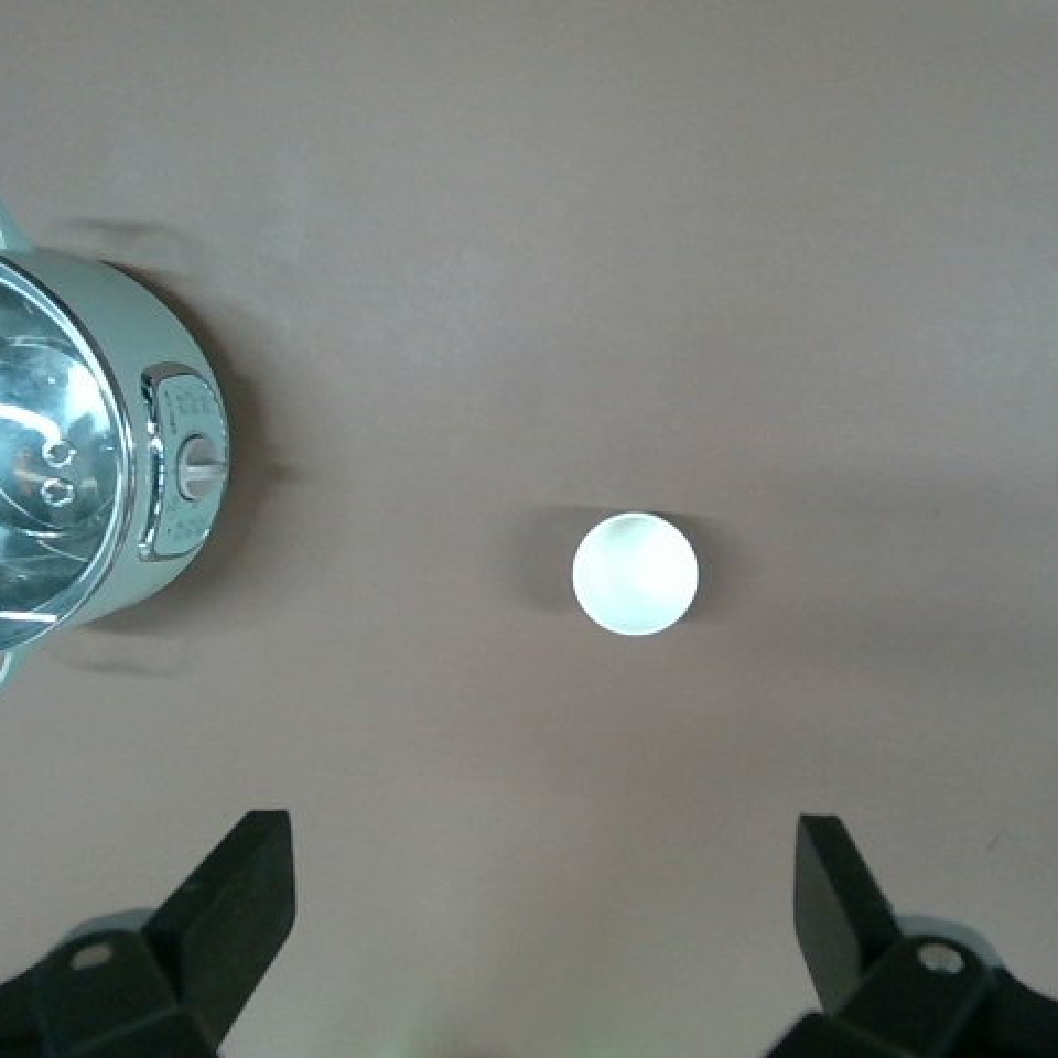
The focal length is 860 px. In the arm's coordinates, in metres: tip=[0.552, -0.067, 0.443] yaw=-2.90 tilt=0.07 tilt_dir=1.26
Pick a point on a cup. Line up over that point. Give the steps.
Cup: pixel (638, 567)
Spot straight below the gripper: (603, 550)
Gap right in the image ≈ 0.021 m
Gap up in the image ≈ -0.011 m
Image right, in the arm's axes = (cos(yaw), sin(yaw)) = (cos(-2.90), sin(-2.90)) = (-0.971, -0.239)
Image up, in the arm's axes = (-sin(yaw), cos(yaw)) = (0.239, -0.971)
Move = gap right · image right + gap up · image up = 0.021 · (-0.971, -0.239) + (-0.011) · (0.239, -0.971) = (-0.023, 0.006) m
New position = tip + move = (0.552, -0.067) + (-0.023, 0.006) = (0.529, -0.061) m
Distance to move = √((-0.023)² + 0.006²) = 0.024 m
Lined up before moving (within 0.02 m)? 0.024 ≥ 0.02, so no
